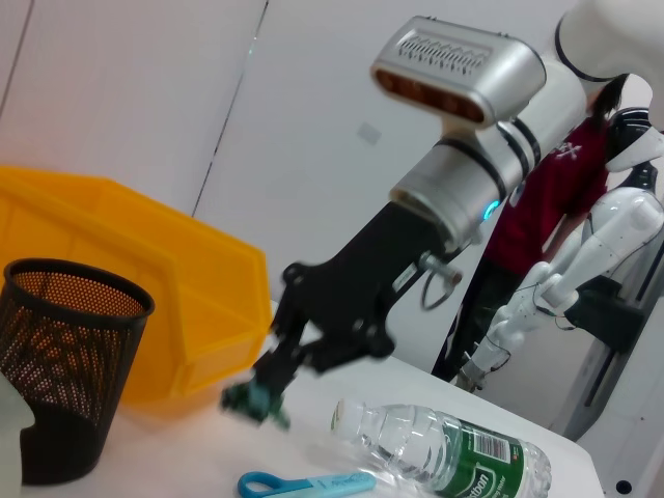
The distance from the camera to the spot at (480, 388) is 2066 mm.
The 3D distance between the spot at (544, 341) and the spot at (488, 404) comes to 1666 mm.
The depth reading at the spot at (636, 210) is 1783 mm.
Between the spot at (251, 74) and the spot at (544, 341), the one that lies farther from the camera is the spot at (544, 341).
